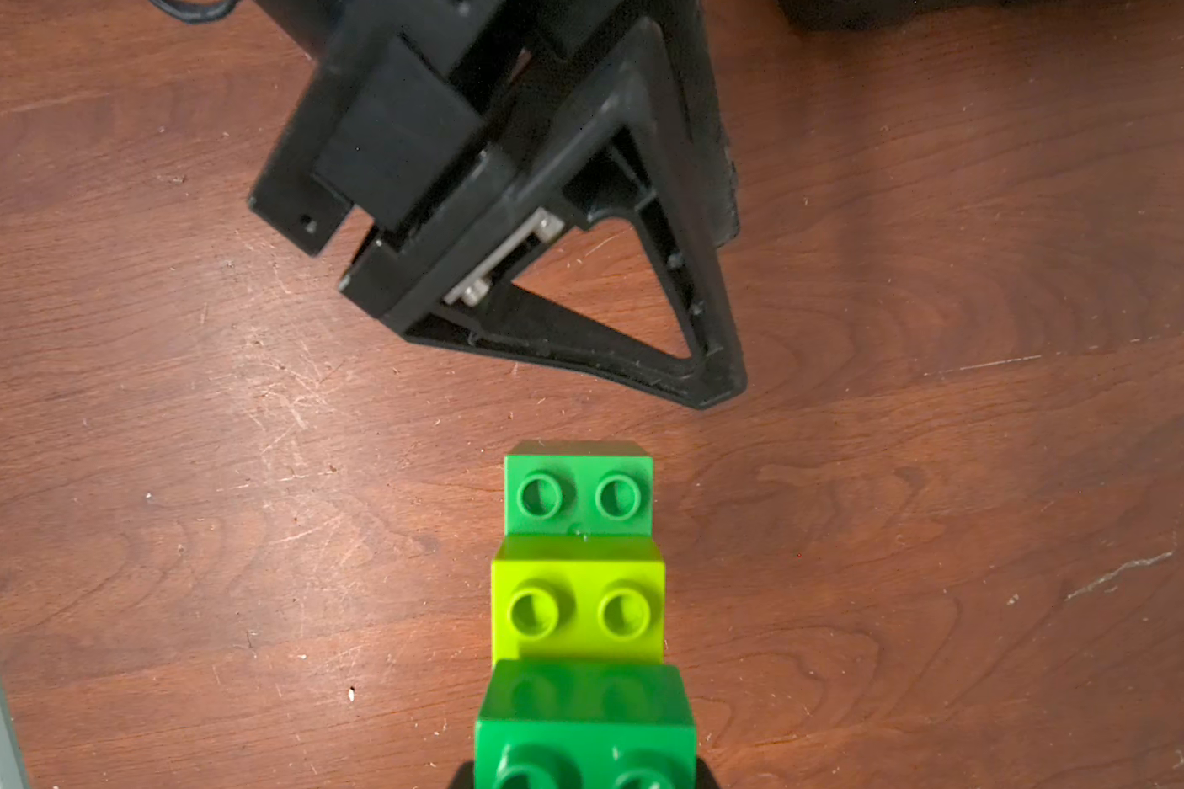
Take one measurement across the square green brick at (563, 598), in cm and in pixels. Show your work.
Real size ≈ 3.0 cm
Edges: (491, 598), (663, 599)
Size in pixels = √((663 − 491)² + (599 − 598)²) = 172 px
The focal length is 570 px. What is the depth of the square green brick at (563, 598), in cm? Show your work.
Depth = focal length × real size ÷ size in pixels = 570 × 3.0 ÷ 172 = 9.9 cm
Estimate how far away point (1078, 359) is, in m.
0.254
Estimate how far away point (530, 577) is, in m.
0.097
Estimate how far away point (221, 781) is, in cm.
27.0
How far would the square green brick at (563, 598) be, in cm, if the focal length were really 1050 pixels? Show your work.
Depth = focal length × real size ÷ size in pixels = 1050 × 3.0 ÷ 172 = 18.3 cm
